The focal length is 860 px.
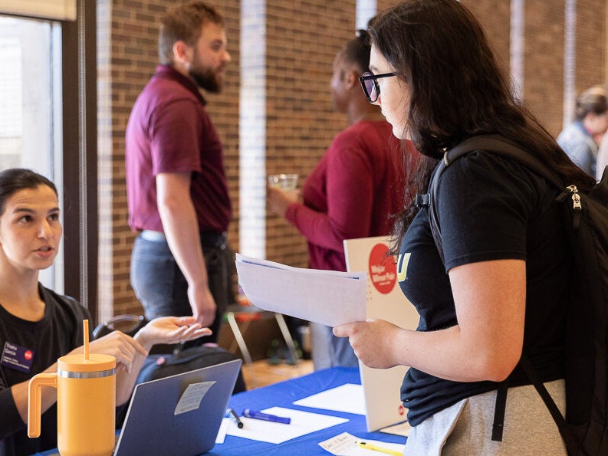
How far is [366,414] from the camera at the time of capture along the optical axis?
7.02 ft

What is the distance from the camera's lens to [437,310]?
137 cm

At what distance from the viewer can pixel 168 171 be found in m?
3.20

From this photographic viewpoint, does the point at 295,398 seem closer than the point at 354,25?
Yes

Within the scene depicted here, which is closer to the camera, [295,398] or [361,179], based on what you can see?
[295,398]

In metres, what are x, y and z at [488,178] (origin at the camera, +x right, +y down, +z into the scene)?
(0.26, -0.07, 1.25)

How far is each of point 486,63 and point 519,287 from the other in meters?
0.37

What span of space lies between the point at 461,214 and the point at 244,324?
474 cm

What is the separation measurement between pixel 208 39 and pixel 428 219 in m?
2.28

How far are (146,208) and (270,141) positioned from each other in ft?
9.21

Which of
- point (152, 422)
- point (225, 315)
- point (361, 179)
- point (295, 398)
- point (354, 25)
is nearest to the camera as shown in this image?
point (152, 422)

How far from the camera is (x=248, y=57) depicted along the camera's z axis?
6070 millimetres

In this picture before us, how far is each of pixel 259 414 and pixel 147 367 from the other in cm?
44

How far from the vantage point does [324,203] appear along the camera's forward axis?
3322 mm

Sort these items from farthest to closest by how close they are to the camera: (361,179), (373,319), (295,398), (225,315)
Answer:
(225,315) → (361,179) → (295,398) → (373,319)

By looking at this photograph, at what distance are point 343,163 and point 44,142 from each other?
4.76 ft

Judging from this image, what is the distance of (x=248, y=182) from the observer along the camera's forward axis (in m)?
6.15

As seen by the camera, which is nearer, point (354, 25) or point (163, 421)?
point (163, 421)

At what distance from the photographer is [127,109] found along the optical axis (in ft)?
16.4

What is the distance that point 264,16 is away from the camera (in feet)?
19.5

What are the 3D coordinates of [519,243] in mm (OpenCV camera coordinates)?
(303, 22, 1231)

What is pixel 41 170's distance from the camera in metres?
3.74

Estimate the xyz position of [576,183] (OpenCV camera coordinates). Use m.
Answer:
(0.42, -0.07, 1.36)
